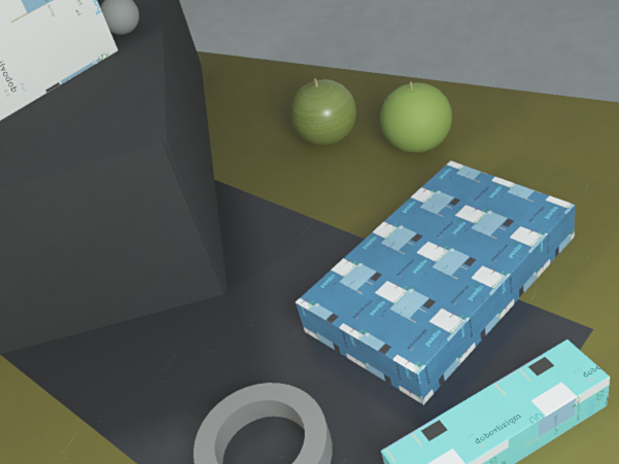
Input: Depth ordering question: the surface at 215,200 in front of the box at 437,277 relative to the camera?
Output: No
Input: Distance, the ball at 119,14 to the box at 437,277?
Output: 17.5 inches
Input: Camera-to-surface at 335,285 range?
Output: 27.7 inches
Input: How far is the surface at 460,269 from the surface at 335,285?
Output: 4.5 inches
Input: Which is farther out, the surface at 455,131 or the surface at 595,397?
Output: The surface at 455,131
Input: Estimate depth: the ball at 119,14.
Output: 32.3 inches
